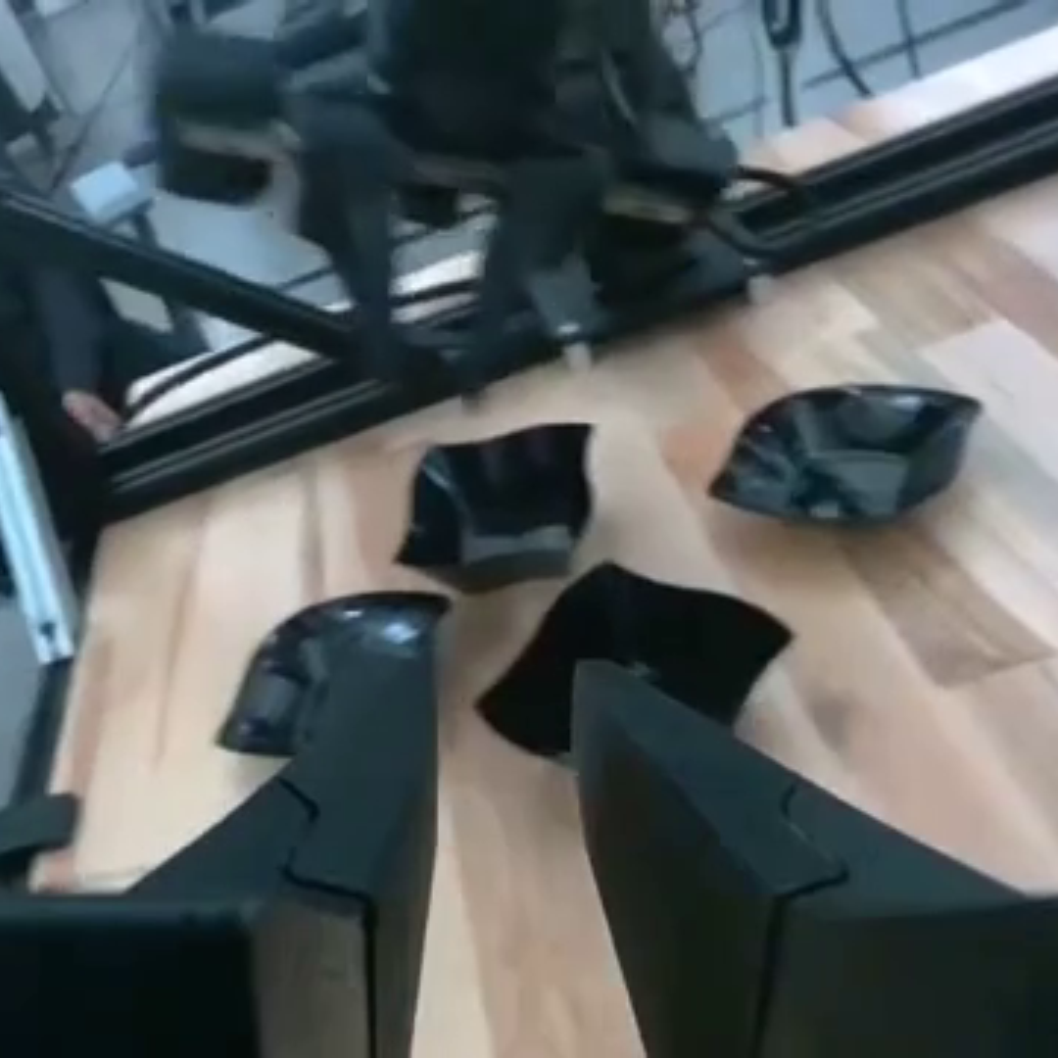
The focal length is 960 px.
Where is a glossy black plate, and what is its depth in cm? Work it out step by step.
Pixel: (360, 627)
Endpoints: (218, 741), (409, 594)
Apparent size = √((409 - 218)² + (741 - 594)²) = 241 px
Actual size ≈ 10.4 cm
Distance from the camera = focal length × actual size / apparent size = 960 × 10.4 / 241 = 41.4 cm
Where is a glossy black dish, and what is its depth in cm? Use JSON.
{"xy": [847, 451], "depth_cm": 38.2}
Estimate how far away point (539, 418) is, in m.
0.522
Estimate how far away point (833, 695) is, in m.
0.338
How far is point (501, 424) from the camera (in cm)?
53.5
